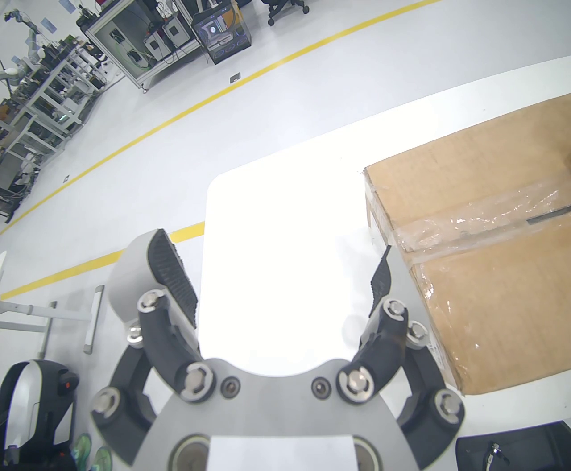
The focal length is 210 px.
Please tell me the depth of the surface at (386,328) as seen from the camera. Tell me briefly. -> About 0.08 metres from the camera.
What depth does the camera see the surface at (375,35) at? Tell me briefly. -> Approximately 1.58 metres.
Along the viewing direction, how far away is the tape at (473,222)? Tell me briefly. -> The tape at (473,222) sits about 0.19 metres away.
